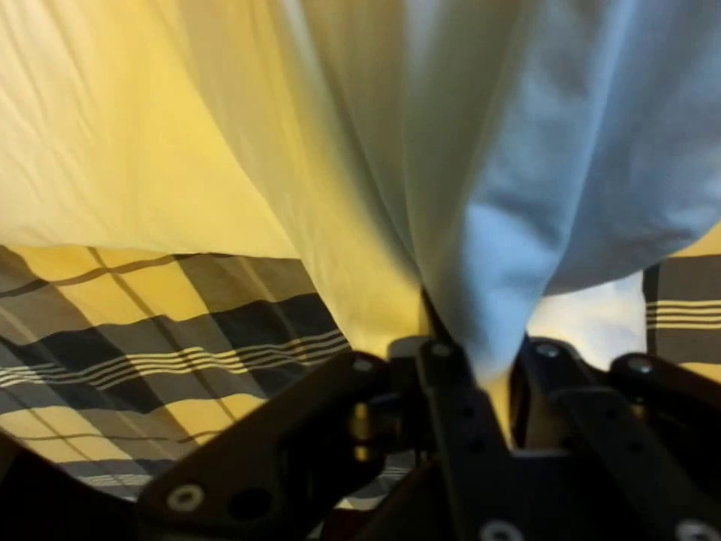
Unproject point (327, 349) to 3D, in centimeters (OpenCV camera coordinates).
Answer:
(-3.7, 9.1, 63.0)

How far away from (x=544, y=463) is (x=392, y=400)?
0.036 metres

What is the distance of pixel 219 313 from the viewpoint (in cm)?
60.6

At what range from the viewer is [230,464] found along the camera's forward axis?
0.090 meters

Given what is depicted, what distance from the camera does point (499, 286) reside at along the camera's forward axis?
0.140 metres

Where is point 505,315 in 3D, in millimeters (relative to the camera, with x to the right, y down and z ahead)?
(37, 12, 141)

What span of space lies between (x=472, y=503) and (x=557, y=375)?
5.3 centimetres

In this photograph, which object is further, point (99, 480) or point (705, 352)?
point (99, 480)

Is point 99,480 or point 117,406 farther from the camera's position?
point 99,480

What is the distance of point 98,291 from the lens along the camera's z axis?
598 mm

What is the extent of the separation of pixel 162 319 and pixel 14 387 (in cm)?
29.9

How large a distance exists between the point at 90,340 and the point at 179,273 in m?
0.182

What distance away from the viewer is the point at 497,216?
0.140 m

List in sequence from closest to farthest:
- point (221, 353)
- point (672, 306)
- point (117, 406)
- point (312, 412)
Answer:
point (312, 412)
point (672, 306)
point (221, 353)
point (117, 406)

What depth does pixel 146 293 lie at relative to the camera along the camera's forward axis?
0.597m

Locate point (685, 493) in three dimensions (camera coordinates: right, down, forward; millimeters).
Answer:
(45, 31, 76)

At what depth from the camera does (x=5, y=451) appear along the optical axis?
2.077 meters

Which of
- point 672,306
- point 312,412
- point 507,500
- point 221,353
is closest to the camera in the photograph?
point 507,500

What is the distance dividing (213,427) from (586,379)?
2.405 ft

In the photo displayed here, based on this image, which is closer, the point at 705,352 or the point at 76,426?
the point at 705,352

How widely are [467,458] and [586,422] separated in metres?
0.024

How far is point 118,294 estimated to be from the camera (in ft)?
1.970

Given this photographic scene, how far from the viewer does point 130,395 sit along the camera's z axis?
73.7cm
